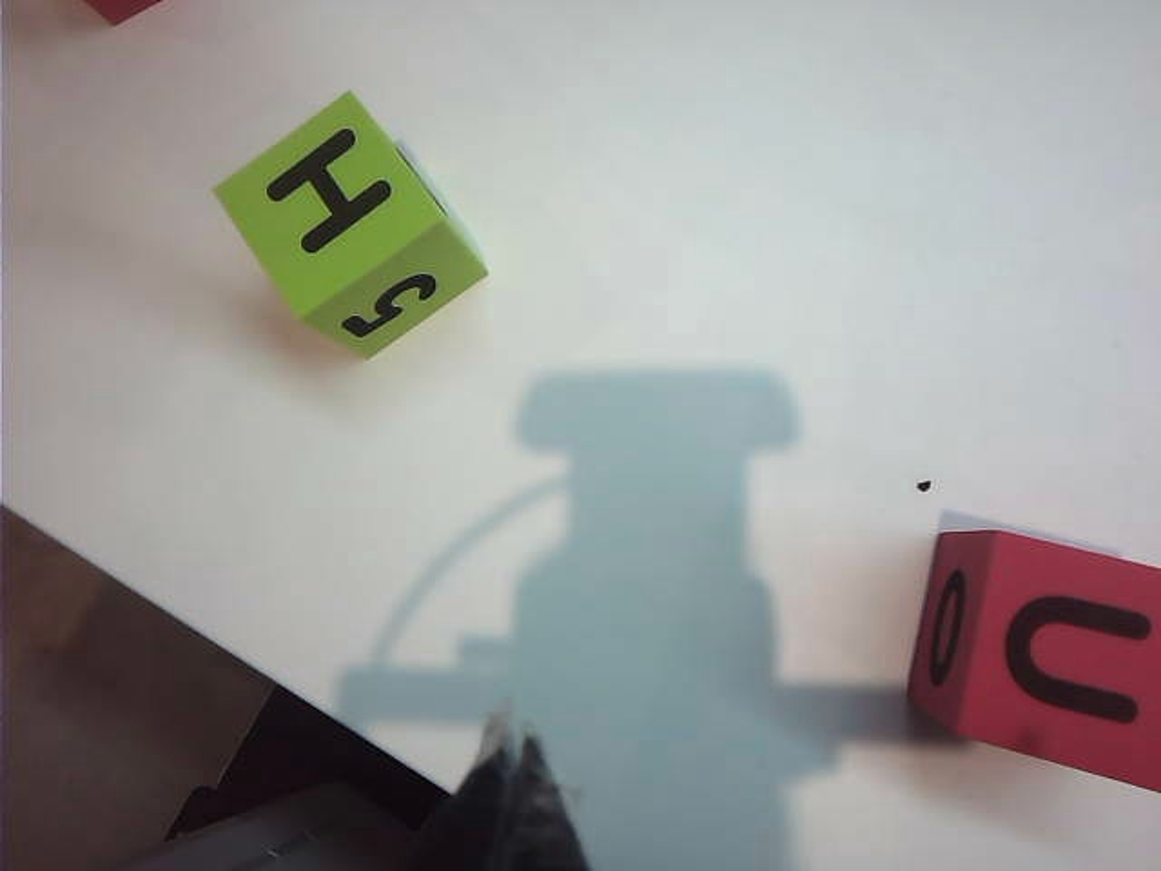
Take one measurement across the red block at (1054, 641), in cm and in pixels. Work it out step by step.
True size ≈ 4.9 cm
Opposite edges: (1028, 751), (1076, 550)
Size in pixels = √((1076 − 1028)² + (751 − 550)²) = 207 px
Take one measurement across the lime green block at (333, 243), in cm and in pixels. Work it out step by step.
True size ≈ 5.1 cm
Opposite edges: (276, 285), (420, 180)
Size in pixels = √((420 − 276)² + (285 − 180)²) = 178 px
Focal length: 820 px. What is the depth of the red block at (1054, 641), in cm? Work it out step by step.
Distance from the camera = focal length × true size ÷ size in pixels = 820 × 4.9 ÷ 207 = 19.4 cm
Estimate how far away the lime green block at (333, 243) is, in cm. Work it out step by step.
Distance from the camera = focal length × true size ÷ size in pixels = 820 × 5.1 ÷ 178 = 23.5 cm
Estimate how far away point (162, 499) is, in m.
0.286
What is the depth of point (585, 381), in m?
0.271
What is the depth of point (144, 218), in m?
0.302
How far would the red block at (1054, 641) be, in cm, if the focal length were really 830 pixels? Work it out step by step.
Distance from the camera = focal length × true size ÷ size in pixels = 830 × 4.9 ÷ 207 = 19.6 cm
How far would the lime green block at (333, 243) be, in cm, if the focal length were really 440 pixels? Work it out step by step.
Distance from the camera = focal length × true size ÷ size in pixels = 440 × 5.1 ÷ 178 = 12.6 cm
